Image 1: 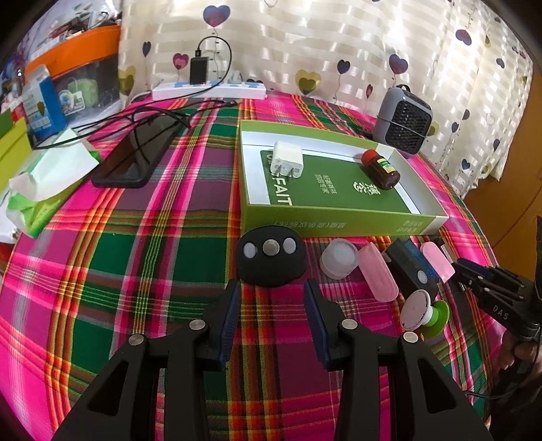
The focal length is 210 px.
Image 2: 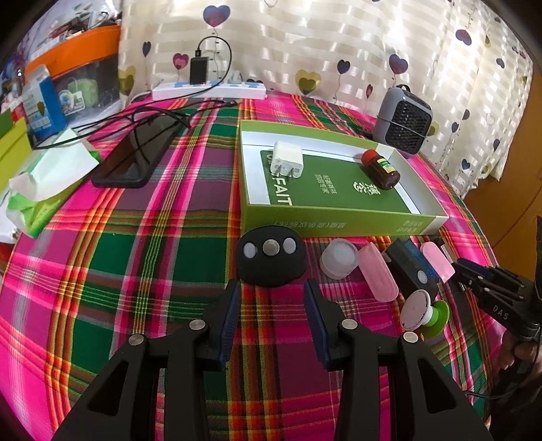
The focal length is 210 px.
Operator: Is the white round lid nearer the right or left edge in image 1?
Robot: Right.
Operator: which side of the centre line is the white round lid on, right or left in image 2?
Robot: Right.
